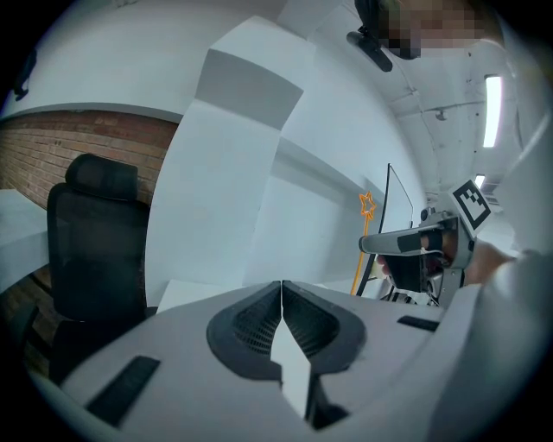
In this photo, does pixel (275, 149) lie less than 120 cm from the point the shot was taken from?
Yep.
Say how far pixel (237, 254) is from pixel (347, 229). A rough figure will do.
98 cm.
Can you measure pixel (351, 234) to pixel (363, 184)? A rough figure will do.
47 cm.
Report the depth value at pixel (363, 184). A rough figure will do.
88 cm.
